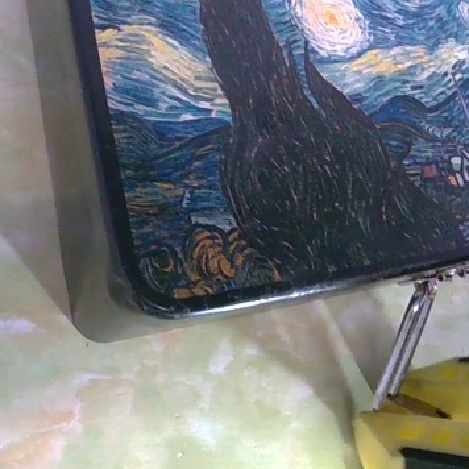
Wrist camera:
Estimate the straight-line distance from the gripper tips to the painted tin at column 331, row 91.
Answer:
10.5 centimetres
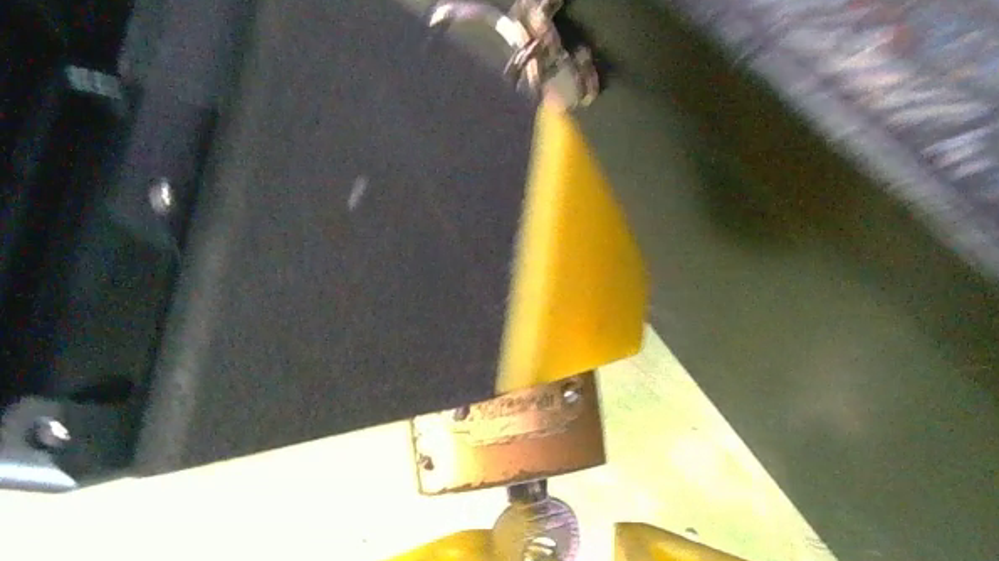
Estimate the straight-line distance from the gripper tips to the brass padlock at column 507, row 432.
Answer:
1.9 centimetres
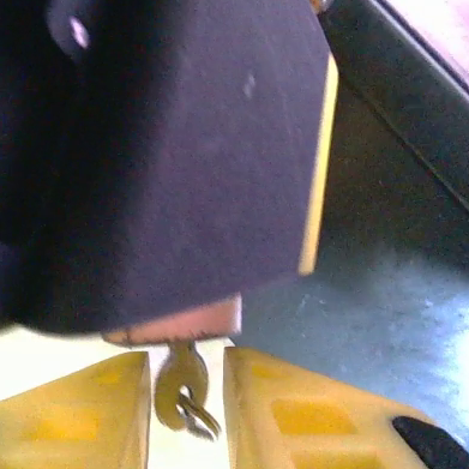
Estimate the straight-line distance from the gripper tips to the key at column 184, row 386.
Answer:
0.3 centimetres
